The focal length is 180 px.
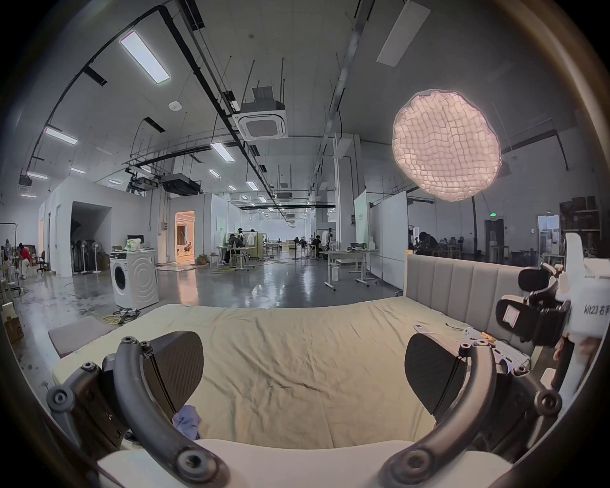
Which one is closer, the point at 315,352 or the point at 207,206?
the point at 315,352

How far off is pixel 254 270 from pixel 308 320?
4.764 meters

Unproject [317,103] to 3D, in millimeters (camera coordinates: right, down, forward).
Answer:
(371, -4285, 4391)

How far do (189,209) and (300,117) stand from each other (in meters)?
5.582

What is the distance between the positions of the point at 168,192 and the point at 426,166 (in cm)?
854.0

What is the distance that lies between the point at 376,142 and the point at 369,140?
395 mm

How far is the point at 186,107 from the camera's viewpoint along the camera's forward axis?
3658mm

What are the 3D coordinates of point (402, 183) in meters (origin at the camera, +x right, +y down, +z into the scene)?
(4.386, -2.769, 7.167)

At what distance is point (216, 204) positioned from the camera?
6.766 metres

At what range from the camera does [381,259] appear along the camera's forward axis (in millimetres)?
3831

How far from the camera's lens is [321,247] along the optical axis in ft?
24.812

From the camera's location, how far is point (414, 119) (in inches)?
35.11

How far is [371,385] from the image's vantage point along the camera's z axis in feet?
1.498

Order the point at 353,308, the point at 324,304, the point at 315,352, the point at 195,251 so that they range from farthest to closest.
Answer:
the point at 195,251 > the point at 324,304 > the point at 353,308 > the point at 315,352

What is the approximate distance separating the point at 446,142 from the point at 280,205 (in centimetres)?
721.9

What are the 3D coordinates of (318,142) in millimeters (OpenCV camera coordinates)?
(521, -4150, 6557)

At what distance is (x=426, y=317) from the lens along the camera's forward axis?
882 millimetres

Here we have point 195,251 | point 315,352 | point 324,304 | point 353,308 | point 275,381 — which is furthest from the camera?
point 195,251

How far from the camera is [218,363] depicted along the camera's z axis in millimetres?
562

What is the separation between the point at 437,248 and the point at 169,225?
31.286 ft

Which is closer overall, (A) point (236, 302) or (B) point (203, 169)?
(A) point (236, 302)

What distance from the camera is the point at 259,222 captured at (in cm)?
760.2

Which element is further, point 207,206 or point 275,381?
point 207,206
